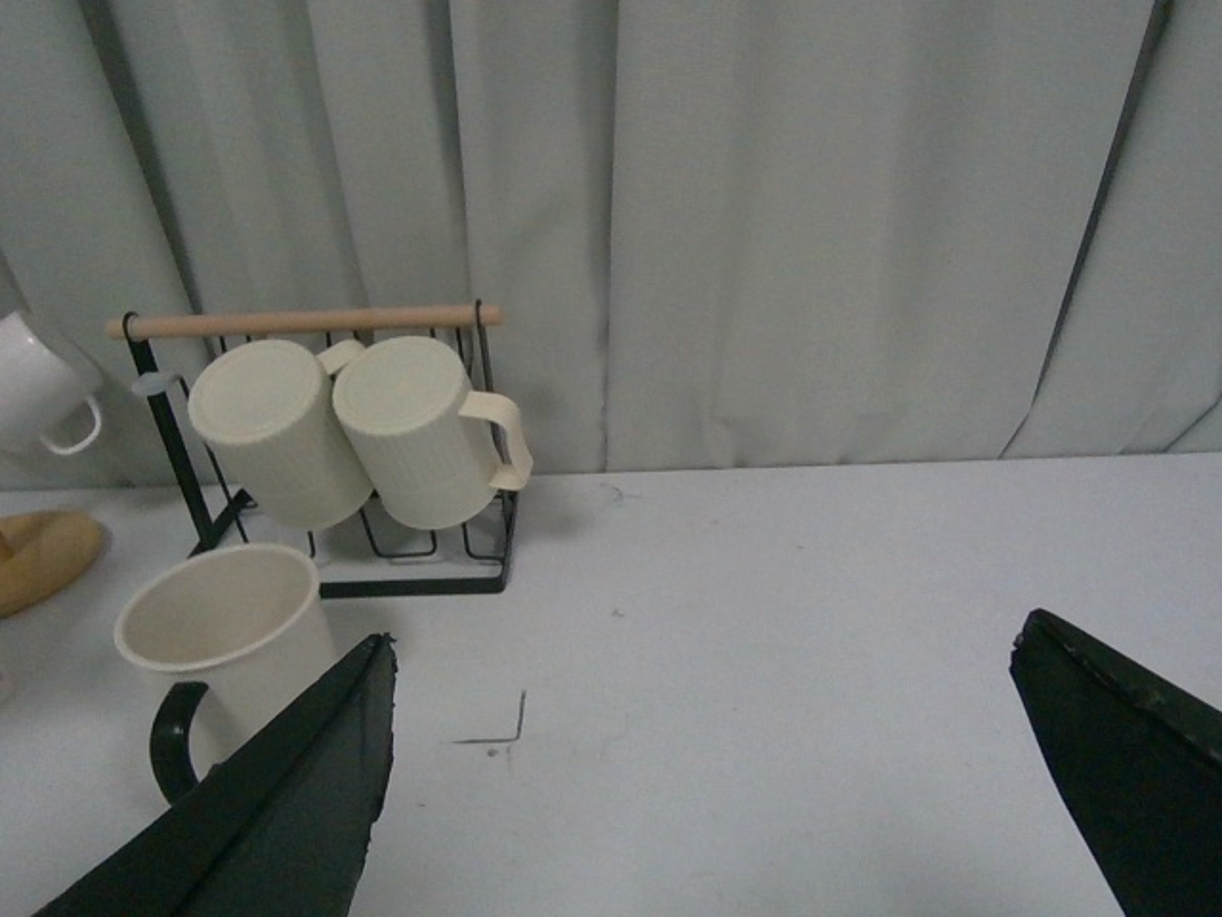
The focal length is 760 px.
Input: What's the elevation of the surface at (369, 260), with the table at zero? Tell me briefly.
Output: It's 19.4 cm up.
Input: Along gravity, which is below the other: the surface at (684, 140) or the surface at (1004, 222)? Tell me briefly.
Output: It's the surface at (1004, 222).
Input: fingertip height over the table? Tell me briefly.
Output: I'd estimate 26.1 cm.
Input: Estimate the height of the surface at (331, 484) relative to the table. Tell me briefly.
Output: Its height is 9.6 cm.
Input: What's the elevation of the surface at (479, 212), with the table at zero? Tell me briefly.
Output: It's 22.5 cm up.
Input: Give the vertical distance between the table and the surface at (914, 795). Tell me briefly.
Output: Its height is 0.0 cm.
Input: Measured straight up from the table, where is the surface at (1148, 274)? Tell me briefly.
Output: Its height is 17.1 cm.
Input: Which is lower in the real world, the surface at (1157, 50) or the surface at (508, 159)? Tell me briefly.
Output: It's the surface at (508, 159).
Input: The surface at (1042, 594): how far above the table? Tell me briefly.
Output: It's 0.0 cm up.
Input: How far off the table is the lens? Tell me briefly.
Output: It's 33.2 cm up.
